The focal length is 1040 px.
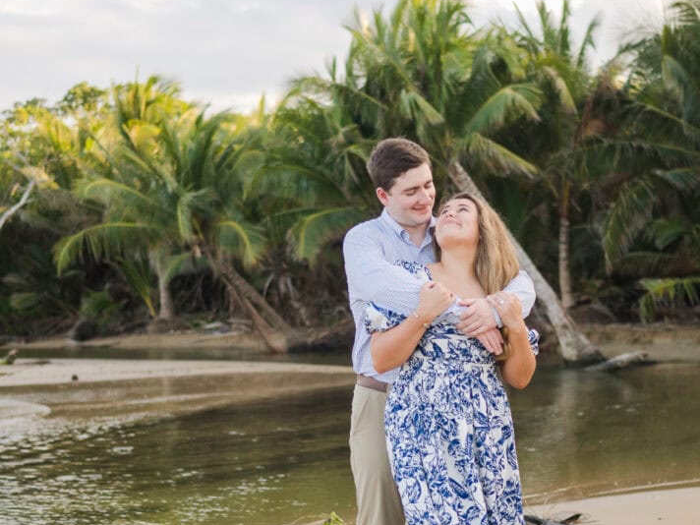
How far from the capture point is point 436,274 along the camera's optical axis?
3309 millimetres

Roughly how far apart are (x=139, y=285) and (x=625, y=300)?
675 inches

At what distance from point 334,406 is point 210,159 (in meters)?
14.4

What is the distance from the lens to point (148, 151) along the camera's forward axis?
28.2 meters

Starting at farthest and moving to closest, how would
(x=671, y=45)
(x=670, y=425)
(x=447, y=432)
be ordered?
(x=671, y=45)
(x=670, y=425)
(x=447, y=432)

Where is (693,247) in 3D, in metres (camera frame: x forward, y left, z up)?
(21.60, -7.19, 0.32)

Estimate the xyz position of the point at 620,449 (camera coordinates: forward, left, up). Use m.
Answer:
(9.76, -2.57, -1.78)

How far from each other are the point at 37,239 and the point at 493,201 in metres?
20.7

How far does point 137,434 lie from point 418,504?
9.59 m

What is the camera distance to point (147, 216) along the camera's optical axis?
90.1ft

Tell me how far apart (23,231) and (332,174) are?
60.8 feet

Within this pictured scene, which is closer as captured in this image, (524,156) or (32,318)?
(524,156)

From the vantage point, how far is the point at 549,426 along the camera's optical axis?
11.7 meters

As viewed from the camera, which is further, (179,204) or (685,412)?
(179,204)

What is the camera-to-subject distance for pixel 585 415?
40.7ft

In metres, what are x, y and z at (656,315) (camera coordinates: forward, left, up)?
(22.73, -6.75, -1.16)

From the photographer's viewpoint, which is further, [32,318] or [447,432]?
[32,318]

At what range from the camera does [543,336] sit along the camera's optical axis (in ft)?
75.7

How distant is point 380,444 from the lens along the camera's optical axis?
327 cm

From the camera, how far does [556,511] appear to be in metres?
6.91

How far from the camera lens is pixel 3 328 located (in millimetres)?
38359

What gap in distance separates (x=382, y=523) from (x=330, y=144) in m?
19.6

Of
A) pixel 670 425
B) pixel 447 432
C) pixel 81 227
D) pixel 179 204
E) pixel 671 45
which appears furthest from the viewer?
pixel 81 227
